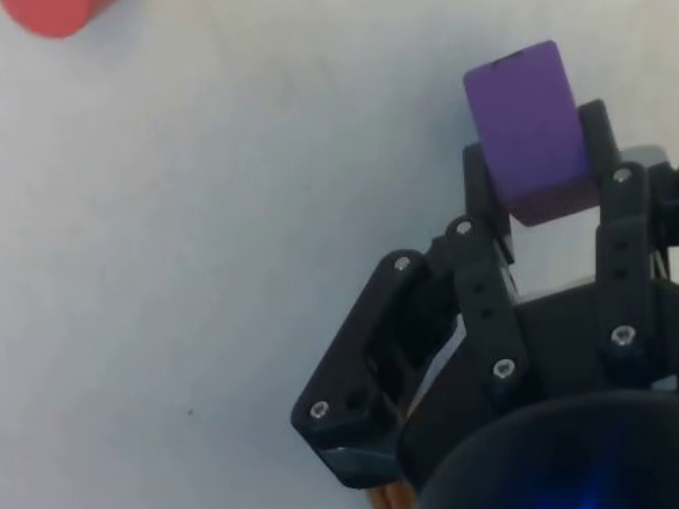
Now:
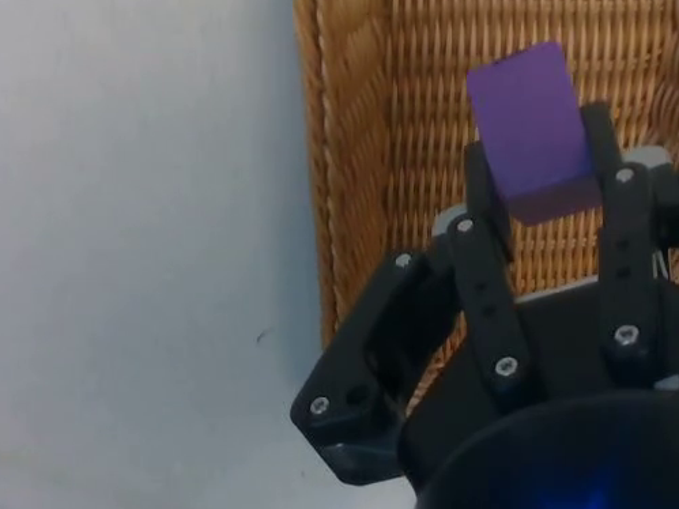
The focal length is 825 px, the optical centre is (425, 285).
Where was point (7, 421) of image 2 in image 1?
out of view
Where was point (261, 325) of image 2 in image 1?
out of view
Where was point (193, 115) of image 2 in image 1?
[298, 499]
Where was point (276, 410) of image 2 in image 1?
out of view
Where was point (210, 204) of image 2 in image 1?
out of view
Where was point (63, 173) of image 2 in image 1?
out of view
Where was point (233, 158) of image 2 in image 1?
out of view
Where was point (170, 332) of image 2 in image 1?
out of view
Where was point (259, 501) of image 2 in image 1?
out of view
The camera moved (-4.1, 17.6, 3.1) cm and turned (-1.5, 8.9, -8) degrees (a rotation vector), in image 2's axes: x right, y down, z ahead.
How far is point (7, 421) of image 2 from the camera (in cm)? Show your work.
Match in image 1: out of view, so can't triangulate
Estimated depth ~ 55.3 cm
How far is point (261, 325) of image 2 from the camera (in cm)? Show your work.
Match in image 1: out of view, so can't triangulate
Estimated depth ~ 49.5 cm
